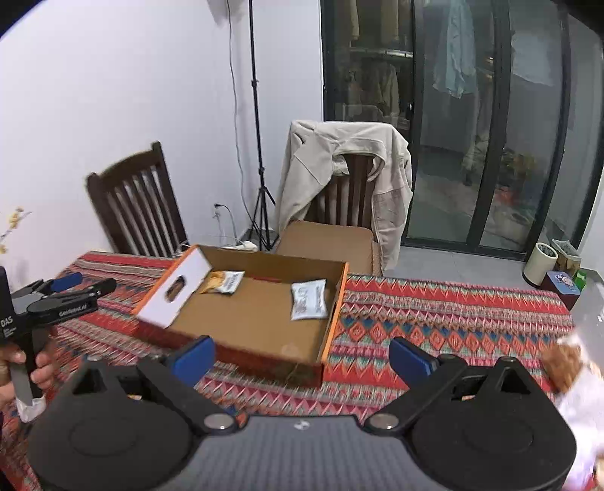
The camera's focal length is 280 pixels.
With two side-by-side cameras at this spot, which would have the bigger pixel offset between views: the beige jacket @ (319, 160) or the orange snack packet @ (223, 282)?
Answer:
The orange snack packet
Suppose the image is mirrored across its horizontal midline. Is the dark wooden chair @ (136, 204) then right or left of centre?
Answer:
Left
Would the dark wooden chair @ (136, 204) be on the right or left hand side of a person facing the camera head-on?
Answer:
Right
